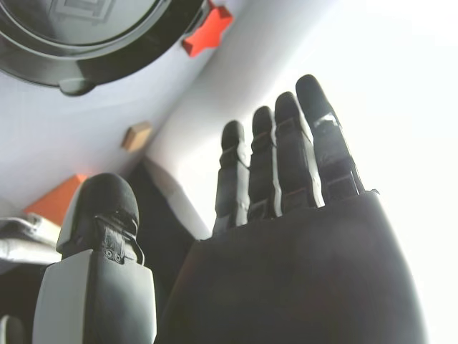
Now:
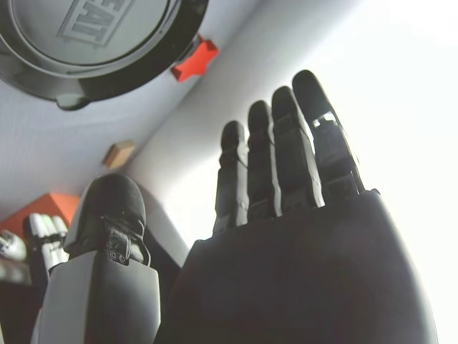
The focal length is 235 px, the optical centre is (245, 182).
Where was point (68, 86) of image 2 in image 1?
[68, 70]
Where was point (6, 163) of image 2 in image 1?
[22, 151]
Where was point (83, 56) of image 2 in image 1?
[81, 34]
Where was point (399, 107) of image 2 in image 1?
[445, 75]
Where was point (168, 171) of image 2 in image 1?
[186, 153]
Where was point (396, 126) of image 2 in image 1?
[441, 99]
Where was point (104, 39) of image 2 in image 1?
[102, 14]
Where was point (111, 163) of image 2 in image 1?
[129, 146]
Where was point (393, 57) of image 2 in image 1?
[441, 15]
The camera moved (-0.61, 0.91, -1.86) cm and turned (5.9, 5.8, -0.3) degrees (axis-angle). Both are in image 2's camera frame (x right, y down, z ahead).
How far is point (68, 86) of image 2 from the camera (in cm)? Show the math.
Same point in image 1: (68, 70)
Lens distortion: small
Corrected for the turn = (68, 70) rotated by (-5.9, -5.8, 0.3) degrees = (37, 89)
Disparity in x = 37 - 68 = -31 px
Pixels from centre = 37 - 245 = -208 px
Depth = (focal length · move right - pixels from centre · move ahead) / disparity = (235 · (-0.61) - (-208) · (-1.86)) / (-31) = (-143.35 - 386.88) / (-31) = -530.23 / (-31) = 17.1 cm
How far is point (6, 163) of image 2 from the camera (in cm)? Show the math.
Same point in image 1: (22, 151)
Lens distortion: too large to triangulate
Estimated depth ≈ 22.3 cm
